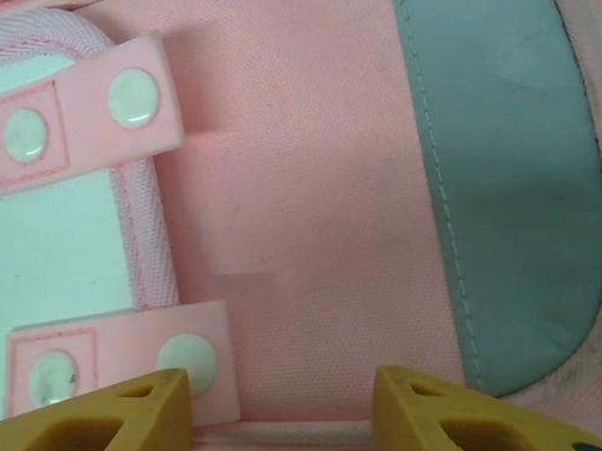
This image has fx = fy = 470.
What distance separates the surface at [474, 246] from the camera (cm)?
It's 10.7 cm away.
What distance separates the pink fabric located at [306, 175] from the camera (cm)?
It's 11.4 cm away.
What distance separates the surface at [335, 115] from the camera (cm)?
It's 11.3 cm away.
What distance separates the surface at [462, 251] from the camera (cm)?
It's 10.8 cm away.
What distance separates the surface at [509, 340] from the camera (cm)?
It's 10.2 cm away.
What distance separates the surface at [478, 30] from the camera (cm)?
It's 10.9 cm away.
